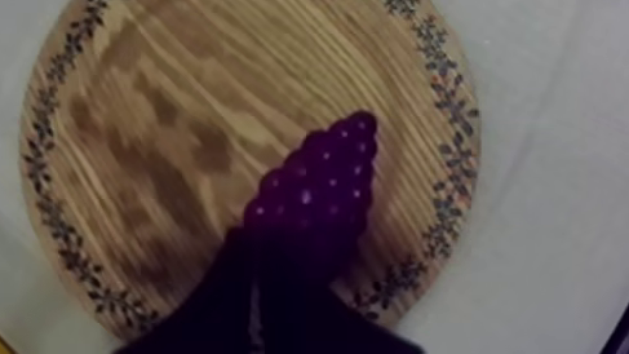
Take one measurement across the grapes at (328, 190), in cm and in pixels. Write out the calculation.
True size ~ 6.5 cm
Edge pixels: (282, 164), (367, 212)
Apparent size = sqrt((367 - 282)**2 + (212 - 164)**2) = 98 px
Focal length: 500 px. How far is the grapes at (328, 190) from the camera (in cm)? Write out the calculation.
Distance from the camera = focal length * true size / apparent size = 500 * 6.5 / 98 = 33.2 cm
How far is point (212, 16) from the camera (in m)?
0.357
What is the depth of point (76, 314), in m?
0.350
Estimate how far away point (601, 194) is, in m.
0.284
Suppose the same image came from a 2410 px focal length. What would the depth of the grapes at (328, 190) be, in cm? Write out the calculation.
Distance from the camera = focal length * true size / apparent size = 2410 * 6.5 / 98 = 159.8 cm
